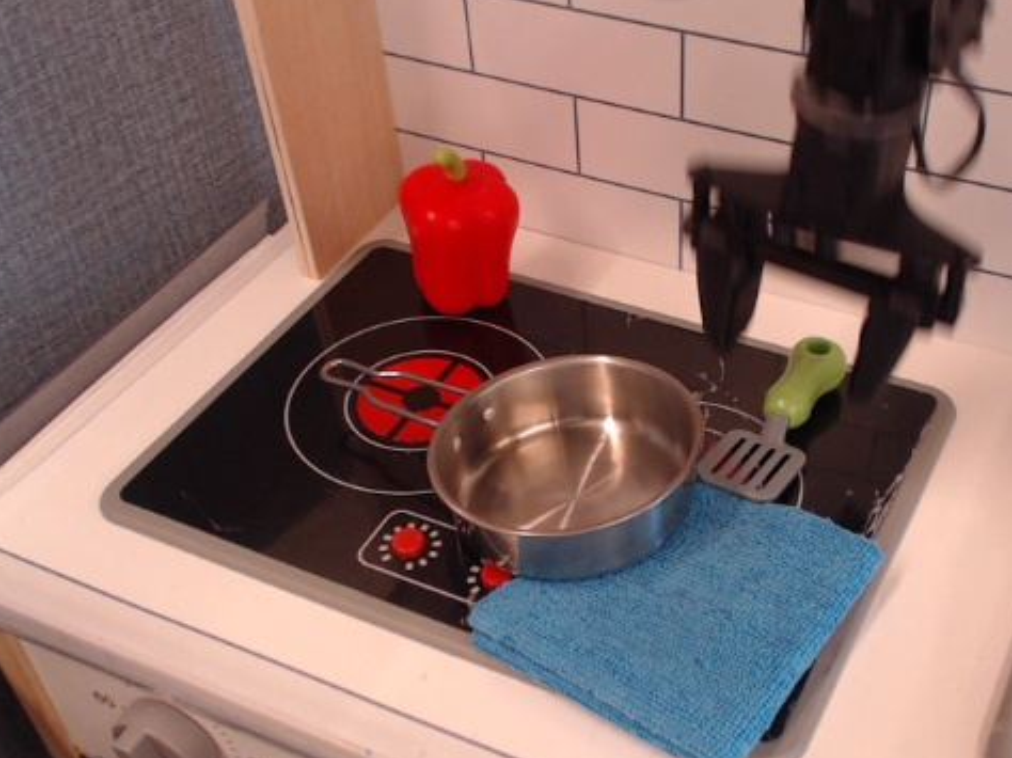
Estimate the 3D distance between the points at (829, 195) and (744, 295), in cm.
6.9
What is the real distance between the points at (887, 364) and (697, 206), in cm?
8.6
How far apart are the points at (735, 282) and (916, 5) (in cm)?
12.0
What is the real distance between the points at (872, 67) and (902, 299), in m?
0.080
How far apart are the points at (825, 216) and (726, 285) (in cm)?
4.8
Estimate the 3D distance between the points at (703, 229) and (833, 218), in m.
0.048
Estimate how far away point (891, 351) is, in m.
0.441
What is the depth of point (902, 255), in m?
0.421
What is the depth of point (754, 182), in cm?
44.0
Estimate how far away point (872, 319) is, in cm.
43.6
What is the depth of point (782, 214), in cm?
42.9
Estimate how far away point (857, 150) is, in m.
0.401
